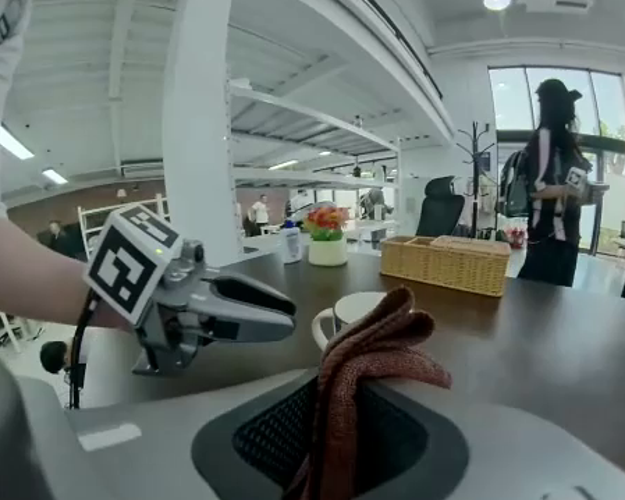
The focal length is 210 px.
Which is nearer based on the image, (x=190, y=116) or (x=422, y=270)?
(x=422, y=270)

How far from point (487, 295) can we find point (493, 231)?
15.035ft

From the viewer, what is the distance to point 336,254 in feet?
2.064

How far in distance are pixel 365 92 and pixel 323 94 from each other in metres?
0.626

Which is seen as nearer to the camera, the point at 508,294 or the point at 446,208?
the point at 508,294

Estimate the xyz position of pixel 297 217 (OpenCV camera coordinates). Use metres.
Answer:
(-0.120, -0.247, 1.623)

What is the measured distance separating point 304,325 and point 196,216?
0.699 meters

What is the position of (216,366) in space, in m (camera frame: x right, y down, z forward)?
(-0.128, 0.148, 0.241)

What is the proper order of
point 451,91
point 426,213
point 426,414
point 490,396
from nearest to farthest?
1. point 426,414
2. point 490,396
3. point 426,213
4. point 451,91

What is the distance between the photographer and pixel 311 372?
9.4 cm

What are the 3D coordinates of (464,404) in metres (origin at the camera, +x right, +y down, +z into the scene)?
(0.052, 0.054, 0.051)

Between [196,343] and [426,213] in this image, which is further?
[426,213]

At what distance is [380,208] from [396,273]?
2038mm

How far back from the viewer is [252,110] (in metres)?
1.144

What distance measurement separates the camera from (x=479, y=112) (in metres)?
3.341

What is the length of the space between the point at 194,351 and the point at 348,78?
129.05 inches

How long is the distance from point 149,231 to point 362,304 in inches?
7.81

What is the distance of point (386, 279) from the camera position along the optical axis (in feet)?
1.652

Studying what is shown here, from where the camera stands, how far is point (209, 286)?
0.196 meters

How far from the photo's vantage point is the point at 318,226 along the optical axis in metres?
0.593

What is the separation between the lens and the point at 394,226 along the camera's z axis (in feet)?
7.611

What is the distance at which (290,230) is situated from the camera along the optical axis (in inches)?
26.26

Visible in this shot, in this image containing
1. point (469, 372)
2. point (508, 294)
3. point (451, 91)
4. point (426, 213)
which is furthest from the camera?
point (451, 91)
